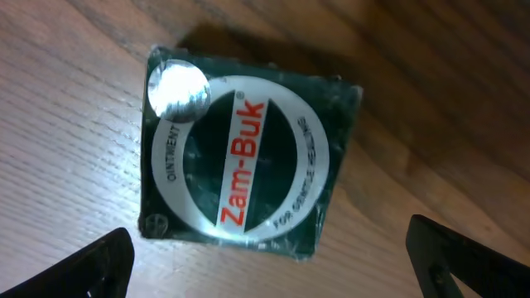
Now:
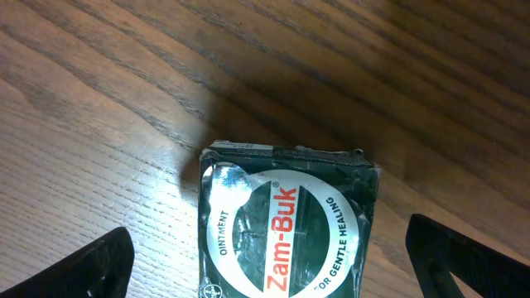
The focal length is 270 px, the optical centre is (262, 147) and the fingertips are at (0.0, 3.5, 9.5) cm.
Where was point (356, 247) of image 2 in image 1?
[324, 180]
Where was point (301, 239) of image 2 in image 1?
[264, 167]
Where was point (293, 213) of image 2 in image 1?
[258, 134]
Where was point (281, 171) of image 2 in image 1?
[248, 79]
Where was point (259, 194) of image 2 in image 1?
[219, 107]
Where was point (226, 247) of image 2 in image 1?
[175, 171]
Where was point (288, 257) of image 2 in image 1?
[247, 188]
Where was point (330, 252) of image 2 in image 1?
[295, 182]
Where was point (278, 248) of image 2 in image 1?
[237, 176]
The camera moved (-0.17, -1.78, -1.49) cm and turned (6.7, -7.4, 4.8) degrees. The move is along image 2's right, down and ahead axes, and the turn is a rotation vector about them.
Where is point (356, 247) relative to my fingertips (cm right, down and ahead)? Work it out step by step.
Same point in image 1: (324, 180)
Lens distortion: small
Without the rotation = (324, 180) rotated by (-6.7, 7.4, -4.8) degrees = (368, 207)
Parallax in y = 207 - 247 = -40 px
Pixels from centre = 207 - 147 = 60 px
Depth = (focal length · move down - pixels from centre · move ahead) / parallax = (270 · (-1.78) - 60 · (-1.49)) / (-40) = (-480.6 - (-89.4)) / (-40) = -391.2 / (-40) = 9.8 cm
Right of the camera = (x - centre x) · depth / focal length = (356 - 262) · 9.8 / 270 = 3.4 cm
Down from the camera = (y - centre y) · depth / focal length = (247 - 147) · 9.8 / 270 = 3.6 cm
Offset = (right, down, depth) - fingertips = (3.4, 3.6, 9.8) - (0.0, 3.5, 9.5) = (3.4, 0.1, 0.3) cm
Between the fingers? maybe
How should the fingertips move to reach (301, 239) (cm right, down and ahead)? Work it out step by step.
Same point in image 1: (264, 167)
Lens distortion: small
Without the rotation = (264, 167) rotated by (-6.7, 7.4, -4.8) degrees = (302, 198)
Parallax in y = 198 - 239 = -41 px
Pixels from centre = 198 - 147 = 51 px
Depth = (focal length · move down - pixels from centre · move ahead) / parallax = (270 · (-1.78) - 51 · (-1.49)) / (-41) = (-480.6 - (-75.99)) / (-41) = -404.61 / (-41) = 9.9 cm
Right of the camera = (x - centre x) · depth / focal length = (301 - 262) · 9.9 / 270 = 1.4 cm
Down from the camera = (y - centre y) · depth / focal length = (239 - 147) · 9.9 / 270 = 3.4 cm
Offset = (right, down, depth) - fingertips = (1.4, 3.4, 9.9) - (0.0, 3.5, 9.5) = (1.4, -0.1, 0.4) cm
Between the fingers? yes
